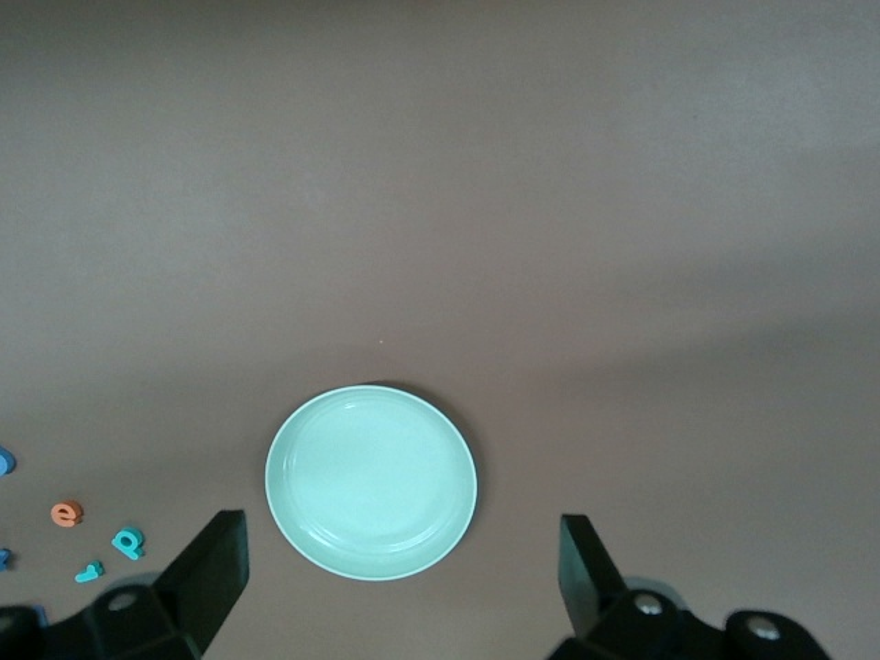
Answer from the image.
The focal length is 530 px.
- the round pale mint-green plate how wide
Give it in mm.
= 199
